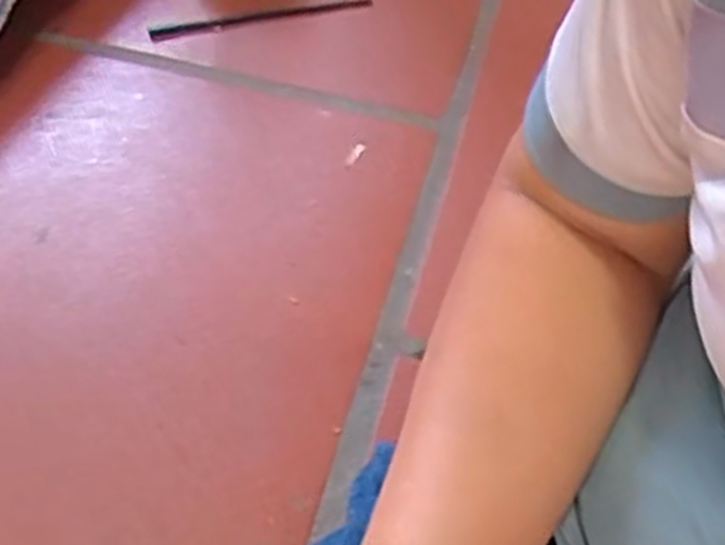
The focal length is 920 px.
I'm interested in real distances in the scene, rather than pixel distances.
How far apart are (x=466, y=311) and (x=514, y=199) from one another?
0.158ft

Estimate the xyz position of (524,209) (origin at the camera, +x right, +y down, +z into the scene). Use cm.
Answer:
(6.1, -2.4, 35.0)

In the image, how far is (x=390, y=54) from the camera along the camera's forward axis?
0.969 metres

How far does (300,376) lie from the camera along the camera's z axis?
0.662m

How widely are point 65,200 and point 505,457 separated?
53.1cm

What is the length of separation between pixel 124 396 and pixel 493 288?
14.71 inches

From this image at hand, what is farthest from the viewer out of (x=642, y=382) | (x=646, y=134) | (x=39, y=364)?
(x=39, y=364)

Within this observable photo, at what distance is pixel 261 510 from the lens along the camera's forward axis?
600mm

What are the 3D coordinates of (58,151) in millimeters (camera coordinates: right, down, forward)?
(-262, -104, 779)

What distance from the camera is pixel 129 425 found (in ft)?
2.042

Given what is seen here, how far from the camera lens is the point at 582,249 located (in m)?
0.334

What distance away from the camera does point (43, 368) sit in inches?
25.51

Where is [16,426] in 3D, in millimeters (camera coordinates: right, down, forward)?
(-233, 103, 620)

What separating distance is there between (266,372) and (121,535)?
0.147m

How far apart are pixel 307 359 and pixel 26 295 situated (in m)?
0.220

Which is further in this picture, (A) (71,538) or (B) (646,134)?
(A) (71,538)

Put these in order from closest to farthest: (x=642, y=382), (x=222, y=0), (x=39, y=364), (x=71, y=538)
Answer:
(x=642, y=382)
(x=71, y=538)
(x=39, y=364)
(x=222, y=0)

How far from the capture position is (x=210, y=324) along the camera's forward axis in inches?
26.62

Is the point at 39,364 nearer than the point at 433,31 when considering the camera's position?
Yes

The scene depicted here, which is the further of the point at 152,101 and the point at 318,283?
the point at 152,101

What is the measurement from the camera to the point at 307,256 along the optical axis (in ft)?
2.406

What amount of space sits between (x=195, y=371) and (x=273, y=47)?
0.388m

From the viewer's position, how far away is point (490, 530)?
0.304 metres
